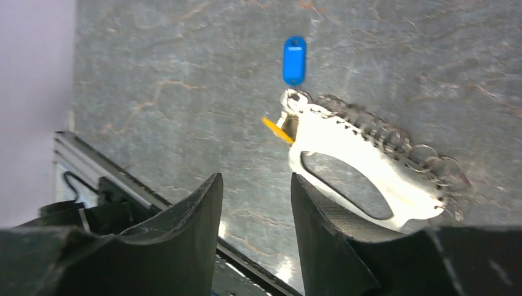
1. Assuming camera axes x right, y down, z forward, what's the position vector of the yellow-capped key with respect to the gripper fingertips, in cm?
(2.2, -3.4, 12.2)
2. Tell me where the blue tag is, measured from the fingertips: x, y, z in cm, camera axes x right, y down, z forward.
(3.6, -11.3, 11.3)
